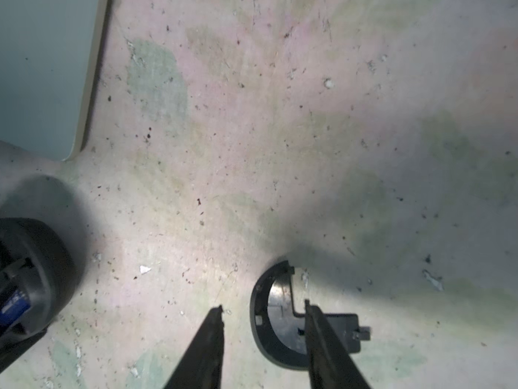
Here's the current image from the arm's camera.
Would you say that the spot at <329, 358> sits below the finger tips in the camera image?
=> Yes.
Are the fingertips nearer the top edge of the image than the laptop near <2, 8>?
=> No.
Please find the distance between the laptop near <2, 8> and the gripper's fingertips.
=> 0.203 m away.
